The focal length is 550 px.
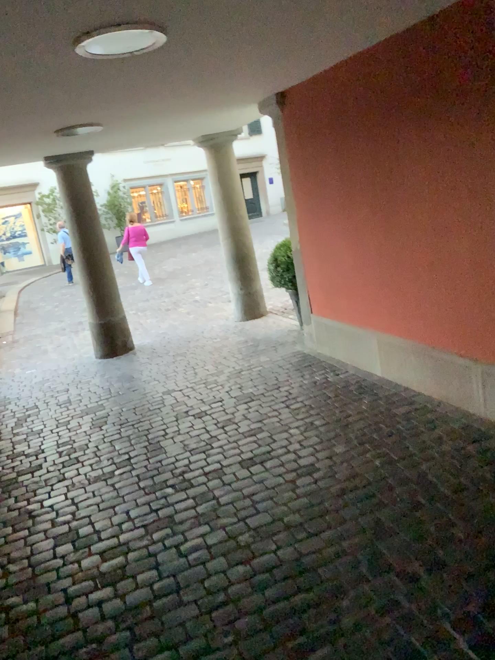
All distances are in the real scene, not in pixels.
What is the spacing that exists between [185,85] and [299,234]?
70.4 inches

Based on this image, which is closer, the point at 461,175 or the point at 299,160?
the point at 461,175

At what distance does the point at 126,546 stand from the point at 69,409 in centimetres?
222

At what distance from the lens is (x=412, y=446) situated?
2.87 meters

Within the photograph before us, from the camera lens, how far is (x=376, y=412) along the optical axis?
11.1ft

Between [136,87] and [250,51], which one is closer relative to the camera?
[250,51]

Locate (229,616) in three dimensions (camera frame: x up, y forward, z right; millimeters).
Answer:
(-1018, 1899, -58)

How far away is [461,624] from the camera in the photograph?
1.70 m

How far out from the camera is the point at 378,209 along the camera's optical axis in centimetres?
352

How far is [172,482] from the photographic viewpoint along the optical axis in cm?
293

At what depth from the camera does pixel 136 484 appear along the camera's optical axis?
2.98 metres

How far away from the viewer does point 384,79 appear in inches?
124

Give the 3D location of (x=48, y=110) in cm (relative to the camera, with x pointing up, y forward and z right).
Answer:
(130, 335, -121)

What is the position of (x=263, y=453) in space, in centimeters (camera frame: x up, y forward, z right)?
(-74, 308, 9)

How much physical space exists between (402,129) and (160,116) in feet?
6.31

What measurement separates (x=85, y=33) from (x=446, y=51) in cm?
172

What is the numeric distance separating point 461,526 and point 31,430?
3140mm

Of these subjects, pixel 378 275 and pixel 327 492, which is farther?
pixel 378 275

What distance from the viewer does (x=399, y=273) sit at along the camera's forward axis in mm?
3494

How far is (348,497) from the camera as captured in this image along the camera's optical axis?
2502 millimetres

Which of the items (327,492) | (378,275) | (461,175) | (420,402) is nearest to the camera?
(327,492)

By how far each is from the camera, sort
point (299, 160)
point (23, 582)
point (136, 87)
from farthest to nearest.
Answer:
point (299, 160), point (136, 87), point (23, 582)

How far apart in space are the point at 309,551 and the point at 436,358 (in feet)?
5.34
